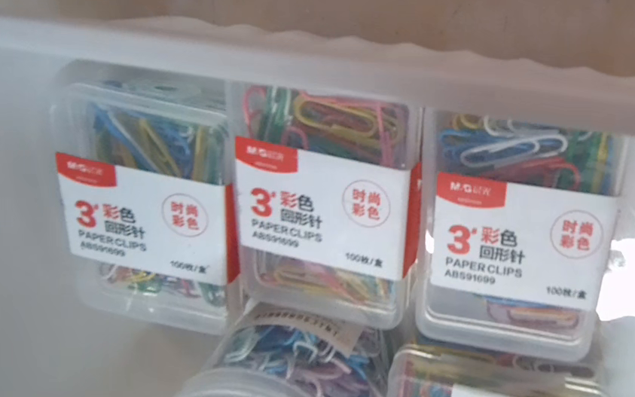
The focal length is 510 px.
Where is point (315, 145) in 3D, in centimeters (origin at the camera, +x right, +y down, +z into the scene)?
(0.1, -1.3, 14.0)

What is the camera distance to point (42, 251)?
6.98 inches

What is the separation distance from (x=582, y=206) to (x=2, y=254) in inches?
6.05

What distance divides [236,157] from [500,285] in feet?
0.257

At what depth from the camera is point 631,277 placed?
5.34 inches

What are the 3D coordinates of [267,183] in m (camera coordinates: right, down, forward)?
(-0.012, -0.004, 0.149)

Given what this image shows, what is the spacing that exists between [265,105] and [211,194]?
31mm

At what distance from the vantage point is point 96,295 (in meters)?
0.196

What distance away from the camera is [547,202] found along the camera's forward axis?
0.116 m

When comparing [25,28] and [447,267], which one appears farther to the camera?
[447,267]

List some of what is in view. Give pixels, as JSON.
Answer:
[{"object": "storage box", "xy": [294, 46]}]

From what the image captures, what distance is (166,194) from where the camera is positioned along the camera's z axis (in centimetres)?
16.5

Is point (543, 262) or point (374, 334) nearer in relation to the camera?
point (543, 262)

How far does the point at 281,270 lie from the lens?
16.2cm

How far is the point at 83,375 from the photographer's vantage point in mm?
194

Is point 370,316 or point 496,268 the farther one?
point 370,316

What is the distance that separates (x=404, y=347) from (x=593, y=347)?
59 millimetres

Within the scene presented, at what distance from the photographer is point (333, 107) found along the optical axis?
13.5 cm
